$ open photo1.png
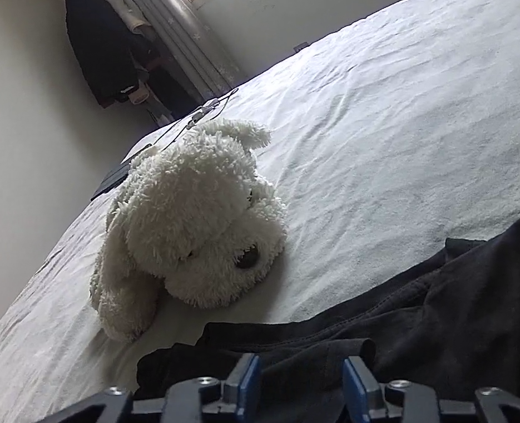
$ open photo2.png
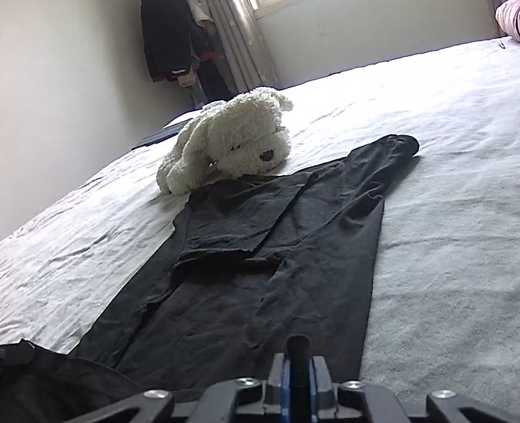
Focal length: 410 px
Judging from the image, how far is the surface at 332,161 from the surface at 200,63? 2367 mm.
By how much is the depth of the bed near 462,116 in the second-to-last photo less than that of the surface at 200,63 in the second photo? 2304 mm.
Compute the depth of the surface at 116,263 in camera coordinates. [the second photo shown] 497 mm.
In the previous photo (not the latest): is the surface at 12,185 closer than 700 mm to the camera Nope.
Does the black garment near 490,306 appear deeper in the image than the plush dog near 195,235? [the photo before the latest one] Nope.
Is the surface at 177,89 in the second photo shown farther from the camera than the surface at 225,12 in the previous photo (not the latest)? Yep.
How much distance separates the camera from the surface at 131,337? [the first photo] 355 mm.
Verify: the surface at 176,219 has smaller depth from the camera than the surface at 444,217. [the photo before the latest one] Nope.
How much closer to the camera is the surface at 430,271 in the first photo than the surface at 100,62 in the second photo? 2037 mm.
